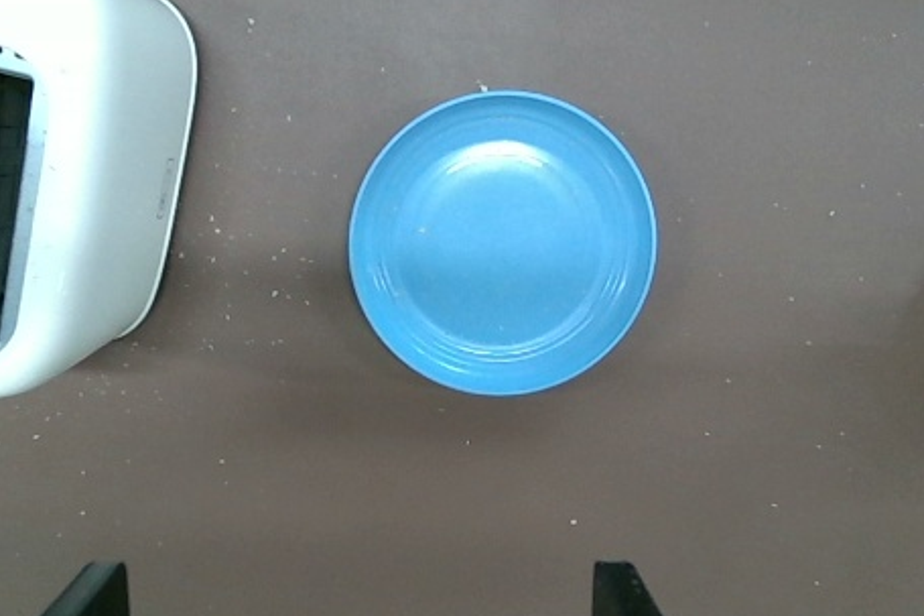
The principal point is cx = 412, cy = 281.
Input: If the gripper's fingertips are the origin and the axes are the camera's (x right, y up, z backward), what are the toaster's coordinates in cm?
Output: [-14.5, 16.0, -18.7]
